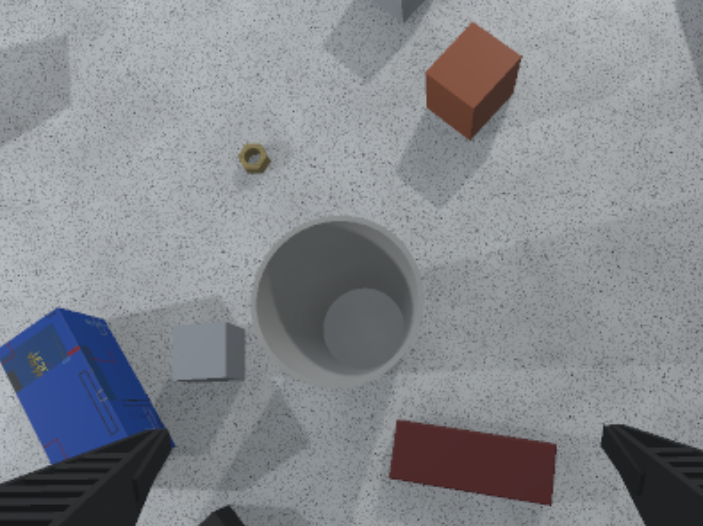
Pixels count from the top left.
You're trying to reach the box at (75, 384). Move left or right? left
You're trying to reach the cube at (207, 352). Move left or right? left
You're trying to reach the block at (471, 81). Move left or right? right
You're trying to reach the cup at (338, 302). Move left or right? left
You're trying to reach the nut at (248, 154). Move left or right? left
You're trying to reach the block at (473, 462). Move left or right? right
